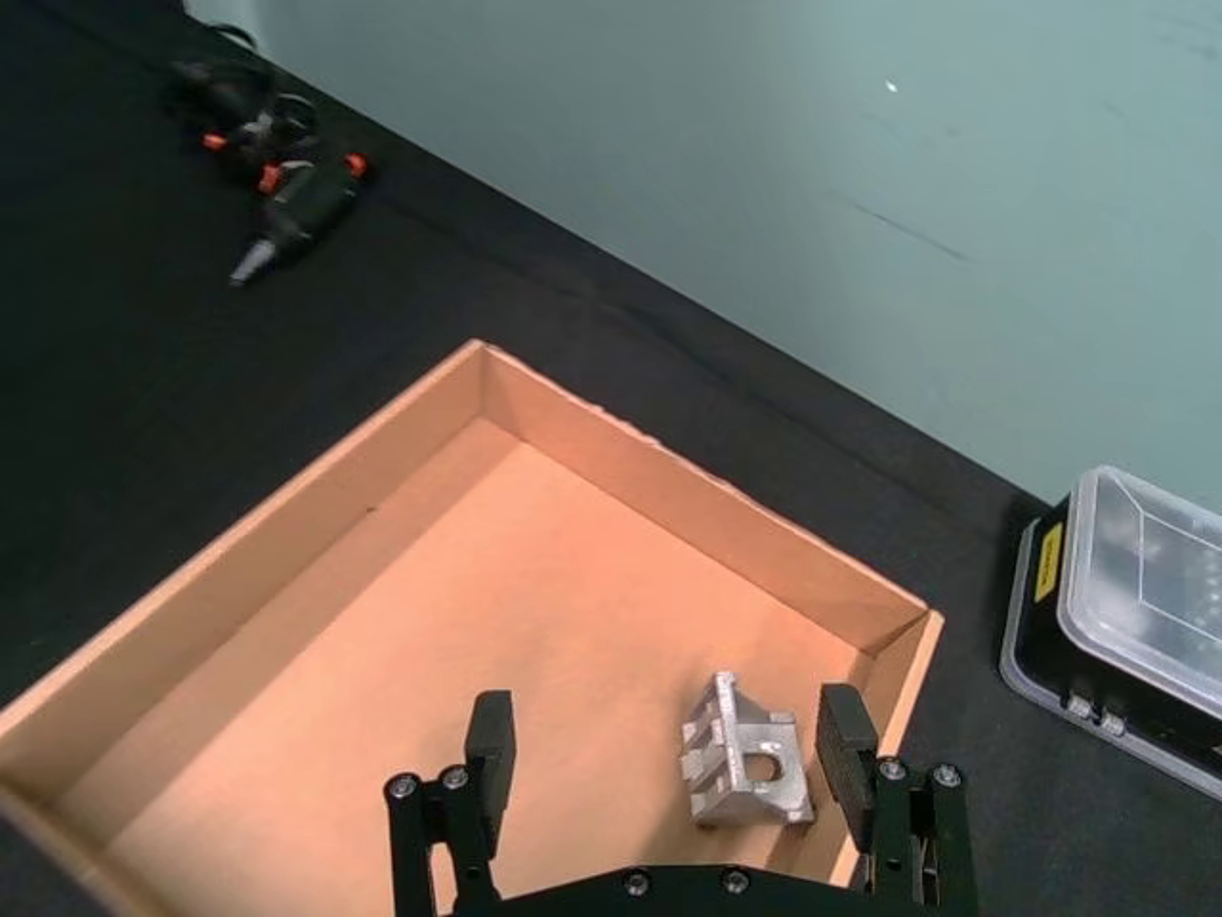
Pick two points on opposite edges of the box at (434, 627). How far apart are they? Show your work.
True size ≈ 25.2 cm
Edges: (80, 651), (909, 595)
Size in the image = √((909 - 80)² + (651 - 595)²) = 831 px
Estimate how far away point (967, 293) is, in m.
0.589
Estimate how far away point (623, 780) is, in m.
0.239
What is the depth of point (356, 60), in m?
0.825
